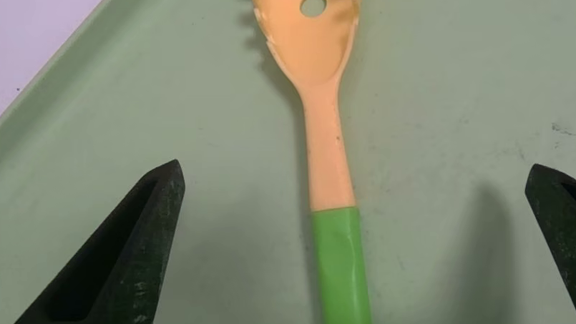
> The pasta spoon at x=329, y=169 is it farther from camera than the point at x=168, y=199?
yes
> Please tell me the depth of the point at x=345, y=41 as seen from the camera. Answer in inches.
6.0 in
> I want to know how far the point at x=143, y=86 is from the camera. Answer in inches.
7.2 in
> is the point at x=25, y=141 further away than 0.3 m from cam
no
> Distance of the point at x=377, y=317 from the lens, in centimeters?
13.9 cm
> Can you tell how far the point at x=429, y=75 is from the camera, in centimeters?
15.3 cm
